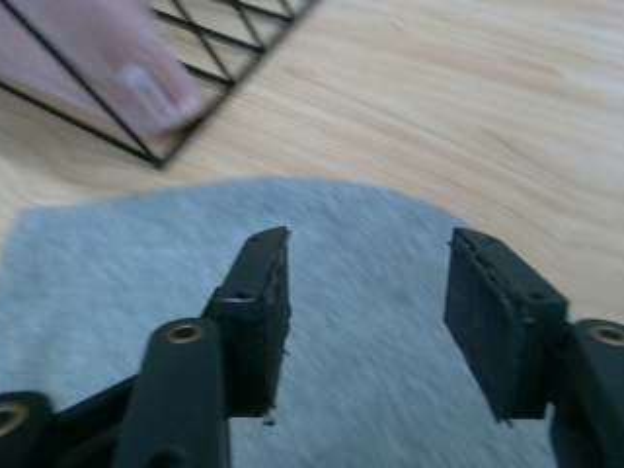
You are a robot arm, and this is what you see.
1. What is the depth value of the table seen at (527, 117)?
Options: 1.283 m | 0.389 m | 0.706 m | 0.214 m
0.214 m
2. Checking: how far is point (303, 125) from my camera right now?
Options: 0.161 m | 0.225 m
0.225 m
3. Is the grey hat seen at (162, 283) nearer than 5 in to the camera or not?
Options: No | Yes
No
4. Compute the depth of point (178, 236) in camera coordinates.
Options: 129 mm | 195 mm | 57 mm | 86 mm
195 mm
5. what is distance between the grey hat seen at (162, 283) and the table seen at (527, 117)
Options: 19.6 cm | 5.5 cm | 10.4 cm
19.6 cm
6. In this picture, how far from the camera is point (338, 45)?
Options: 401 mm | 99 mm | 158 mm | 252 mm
252 mm
